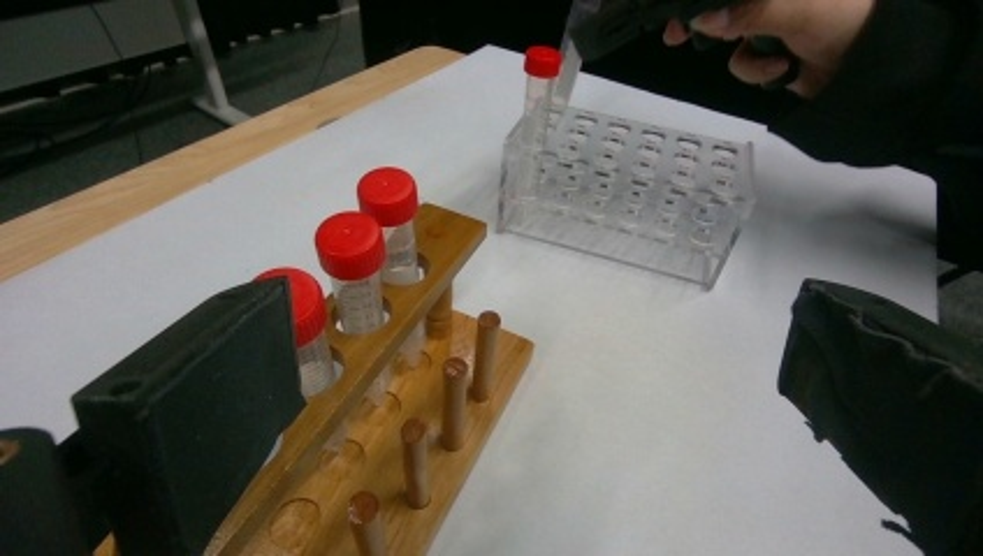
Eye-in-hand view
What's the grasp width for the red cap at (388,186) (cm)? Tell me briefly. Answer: 2.0 cm
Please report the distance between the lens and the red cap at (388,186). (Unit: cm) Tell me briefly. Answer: 17.5 cm or so.
